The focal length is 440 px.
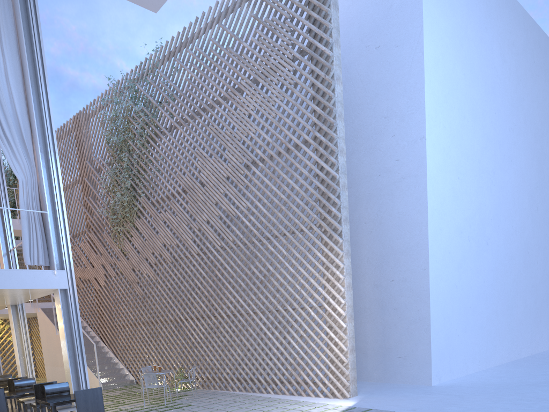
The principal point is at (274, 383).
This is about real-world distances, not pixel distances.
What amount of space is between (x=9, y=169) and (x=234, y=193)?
6135 millimetres

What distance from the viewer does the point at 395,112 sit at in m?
4.53

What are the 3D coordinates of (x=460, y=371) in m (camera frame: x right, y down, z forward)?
(2.16, -0.14, 5.12)

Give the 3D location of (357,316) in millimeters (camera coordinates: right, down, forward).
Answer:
(988, -795, 5259)

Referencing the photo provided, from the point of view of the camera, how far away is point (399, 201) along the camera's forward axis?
464 cm

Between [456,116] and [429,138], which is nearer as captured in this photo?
[429,138]

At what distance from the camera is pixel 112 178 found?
6216 mm

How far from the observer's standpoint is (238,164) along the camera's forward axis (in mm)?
4701

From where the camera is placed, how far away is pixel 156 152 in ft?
18.5

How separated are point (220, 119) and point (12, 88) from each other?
1.97m

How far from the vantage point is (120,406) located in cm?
478

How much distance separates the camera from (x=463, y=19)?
472cm

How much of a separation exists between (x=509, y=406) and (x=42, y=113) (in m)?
4.64

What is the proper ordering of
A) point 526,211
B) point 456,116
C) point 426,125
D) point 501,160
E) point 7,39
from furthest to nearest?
1. point 526,211
2. point 501,160
3. point 456,116
4. point 426,125
5. point 7,39

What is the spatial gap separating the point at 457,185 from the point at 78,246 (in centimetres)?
575

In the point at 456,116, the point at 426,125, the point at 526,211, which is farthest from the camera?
the point at 526,211

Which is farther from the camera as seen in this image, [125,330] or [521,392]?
[125,330]

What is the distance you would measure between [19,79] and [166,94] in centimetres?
197

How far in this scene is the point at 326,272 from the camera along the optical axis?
4.20m

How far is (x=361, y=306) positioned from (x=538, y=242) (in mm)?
3510

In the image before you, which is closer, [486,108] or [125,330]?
[486,108]

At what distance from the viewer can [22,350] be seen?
218 inches

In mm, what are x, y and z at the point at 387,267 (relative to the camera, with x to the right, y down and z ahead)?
(1250, -1278, 4862)
